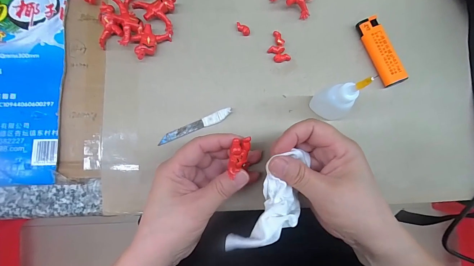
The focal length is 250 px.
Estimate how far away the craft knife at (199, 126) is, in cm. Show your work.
Edges: (158, 143), (231, 110)
Physical span parallel to the image plane ≈ 8.3 cm
Span in the image = √((231 - 158)² + (143 - 110)²) = 80 px
Depth = focal length × physical span / span in the image = 250 × 8.3 / 80 = 25.9 cm
